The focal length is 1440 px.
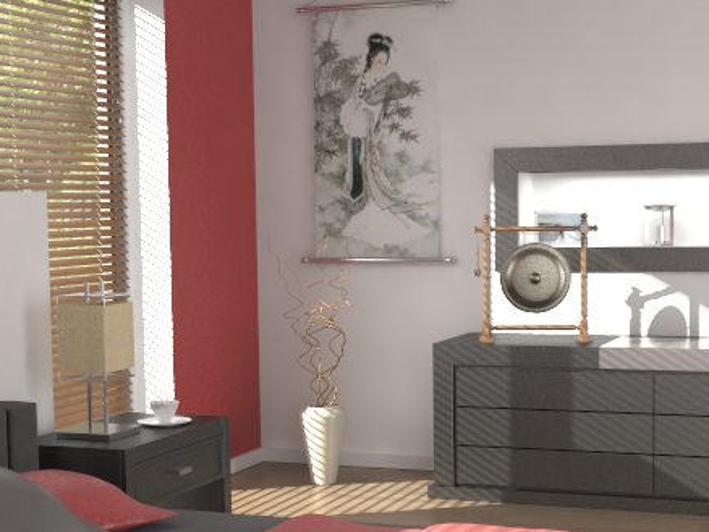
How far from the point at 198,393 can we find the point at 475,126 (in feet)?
5.24

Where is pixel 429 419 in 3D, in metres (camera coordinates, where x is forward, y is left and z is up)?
(6.15, -0.32, -0.66)

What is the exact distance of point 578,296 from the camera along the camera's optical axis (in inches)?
232

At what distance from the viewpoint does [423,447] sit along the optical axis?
616cm

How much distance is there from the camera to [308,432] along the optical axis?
5.82 m

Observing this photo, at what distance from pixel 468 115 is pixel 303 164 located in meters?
0.78

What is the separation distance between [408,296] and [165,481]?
191cm

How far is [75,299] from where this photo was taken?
5352mm

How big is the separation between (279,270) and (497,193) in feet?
3.16

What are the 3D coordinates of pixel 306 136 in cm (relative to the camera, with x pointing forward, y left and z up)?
(630, 21, 56)

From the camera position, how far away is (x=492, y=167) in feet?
19.7

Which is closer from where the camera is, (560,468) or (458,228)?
(560,468)

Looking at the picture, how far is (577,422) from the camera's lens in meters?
5.34

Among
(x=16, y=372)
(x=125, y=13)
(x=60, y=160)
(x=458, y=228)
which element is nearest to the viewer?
(x=16, y=372)

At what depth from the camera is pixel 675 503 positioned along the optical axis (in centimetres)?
520

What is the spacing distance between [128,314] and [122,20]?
5.22 feet

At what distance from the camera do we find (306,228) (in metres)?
6.32

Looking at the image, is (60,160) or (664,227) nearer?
(60,160)

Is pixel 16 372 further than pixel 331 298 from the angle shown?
No

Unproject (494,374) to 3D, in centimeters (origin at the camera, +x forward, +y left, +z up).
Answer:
(545, -53, -41)

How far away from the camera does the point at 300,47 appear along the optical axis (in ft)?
20.6

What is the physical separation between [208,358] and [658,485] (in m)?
1.92

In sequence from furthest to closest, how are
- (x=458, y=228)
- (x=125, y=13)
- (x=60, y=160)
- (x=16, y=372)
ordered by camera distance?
1. (x=458, y=228)
2. (x=125, y=13)
3. (x=60, y=160)
4. (x=16, y=372)
